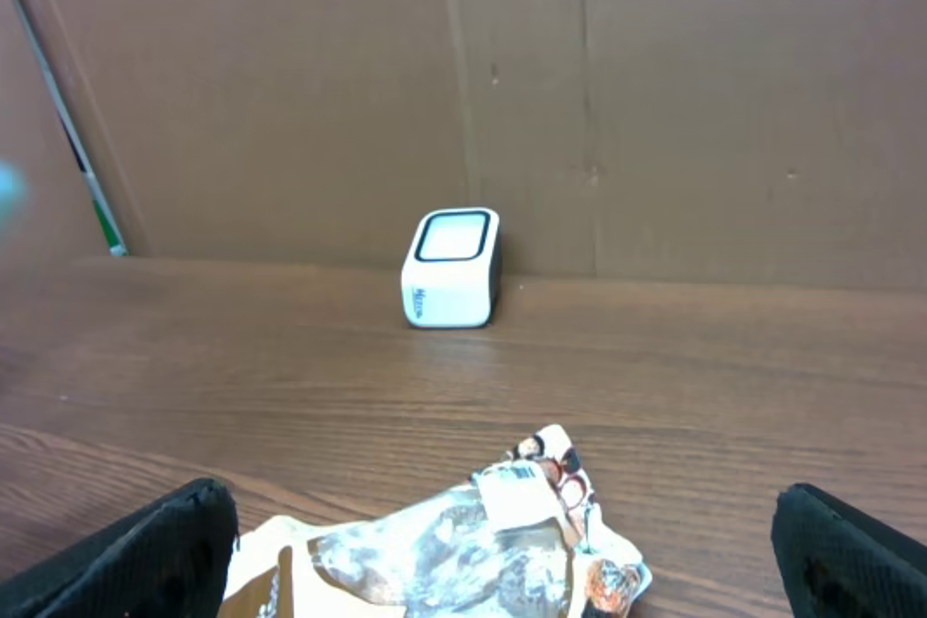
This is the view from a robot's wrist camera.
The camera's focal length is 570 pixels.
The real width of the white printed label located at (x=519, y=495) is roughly 3.6 centimeters.
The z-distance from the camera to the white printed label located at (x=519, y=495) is 30.9 centimeters.
